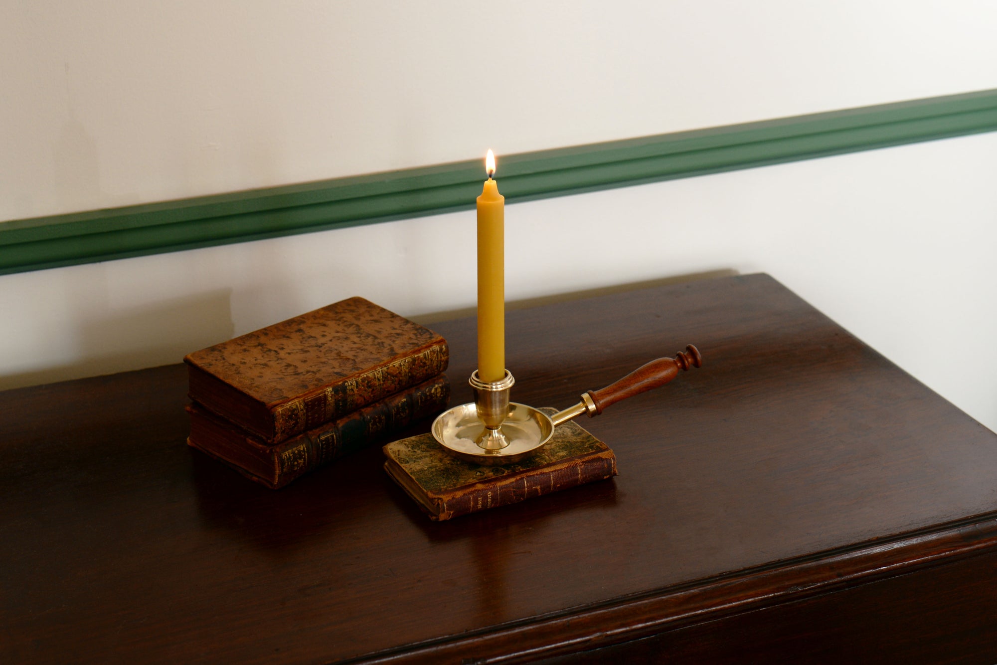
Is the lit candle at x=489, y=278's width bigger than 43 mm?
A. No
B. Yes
A
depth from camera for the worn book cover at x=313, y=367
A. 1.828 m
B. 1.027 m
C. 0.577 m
B
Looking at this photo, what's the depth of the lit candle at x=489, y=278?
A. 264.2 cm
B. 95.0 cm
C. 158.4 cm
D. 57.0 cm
B
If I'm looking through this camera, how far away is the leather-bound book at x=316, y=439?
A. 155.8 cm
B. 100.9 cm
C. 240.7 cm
B
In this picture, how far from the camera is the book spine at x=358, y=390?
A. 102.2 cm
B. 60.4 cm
A
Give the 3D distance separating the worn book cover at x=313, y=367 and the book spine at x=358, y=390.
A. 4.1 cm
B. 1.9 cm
A
